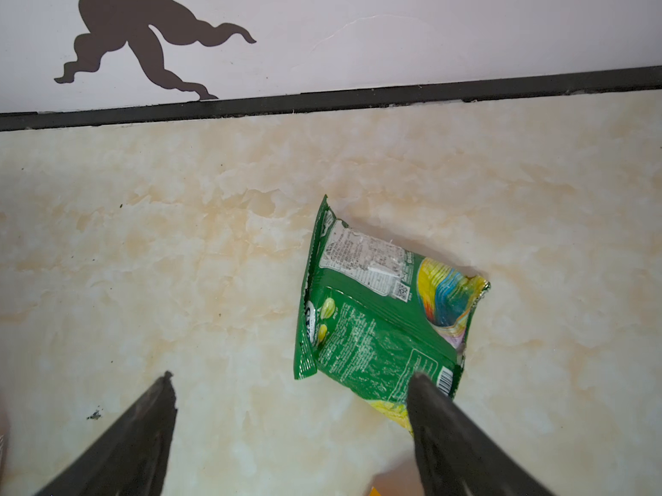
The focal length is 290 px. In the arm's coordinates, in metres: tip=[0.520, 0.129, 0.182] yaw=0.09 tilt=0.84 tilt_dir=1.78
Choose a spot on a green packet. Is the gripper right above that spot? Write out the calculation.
Green packet: pixel (387, 305)
Spot straight below the gripper: (309, 365)
Error right in the picture: about 0.060 m
Error up in the picture: about 0.039 m
Picture right, in the arm's axes = (cos(yaw), sin(yaw)) = (cos(0.09), sin(0.09)) = (0.996, 0.090)
Picture up, in the arm's axes = (-sin(yaw), cos(yaw)) = (-0.090, 0.996)
Move = error right * picture right + error up * picture up = 0.060 * (0.996, 0.090) + 0.039 * (-0.090, 0.996) = (0.056, 0.044) m
New position = tip + move = (0.520, 0.129) + (0.056, 0.044) = (0.576, 0.173) m
Length of the move = sqrt(0.056^2 + 0.044^2) = 0.071 m
Lined up (within 0.02 m)? 0.071 >= 0.02, so no
